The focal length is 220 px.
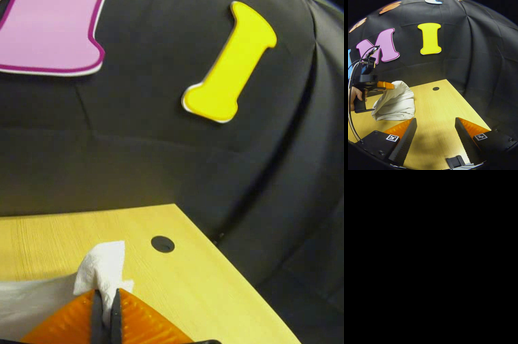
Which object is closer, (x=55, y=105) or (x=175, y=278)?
(x=55, y=105)

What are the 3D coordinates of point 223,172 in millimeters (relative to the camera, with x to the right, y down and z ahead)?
(142, 0, 585)

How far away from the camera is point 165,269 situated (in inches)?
15.62

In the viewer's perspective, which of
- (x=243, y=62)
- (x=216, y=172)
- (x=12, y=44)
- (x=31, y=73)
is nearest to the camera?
(x=12, y=44)

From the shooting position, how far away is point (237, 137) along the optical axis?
50.1cm

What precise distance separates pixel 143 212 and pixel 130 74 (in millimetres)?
390

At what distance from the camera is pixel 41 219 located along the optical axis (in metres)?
0.38

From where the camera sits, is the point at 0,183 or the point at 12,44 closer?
the point at 12,44

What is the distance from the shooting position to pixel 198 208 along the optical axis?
2.220 feet

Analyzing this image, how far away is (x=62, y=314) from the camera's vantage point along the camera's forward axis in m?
0.08

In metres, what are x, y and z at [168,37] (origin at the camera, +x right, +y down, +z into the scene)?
(0.013, -0.208, 0.247)

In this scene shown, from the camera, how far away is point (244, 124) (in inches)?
19.04

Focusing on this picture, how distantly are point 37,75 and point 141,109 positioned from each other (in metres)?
0.16

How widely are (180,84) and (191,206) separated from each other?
42.7 cm

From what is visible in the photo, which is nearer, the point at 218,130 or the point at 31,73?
the point at 31,73

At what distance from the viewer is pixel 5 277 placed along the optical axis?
228 millimetres

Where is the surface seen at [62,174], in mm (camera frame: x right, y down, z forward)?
(-173, 2, 316)

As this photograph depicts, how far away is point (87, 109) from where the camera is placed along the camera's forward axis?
256 mm

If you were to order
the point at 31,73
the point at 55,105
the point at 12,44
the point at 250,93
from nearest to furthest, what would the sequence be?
1. the point at 12,44
2. the point at 31,73
3. the point at 55,105
4. the point at 250,93

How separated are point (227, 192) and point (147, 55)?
1.804 feet

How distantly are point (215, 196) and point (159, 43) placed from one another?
1.692 ft

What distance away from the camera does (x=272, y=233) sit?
69.3 cm

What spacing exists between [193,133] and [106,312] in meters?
0.36
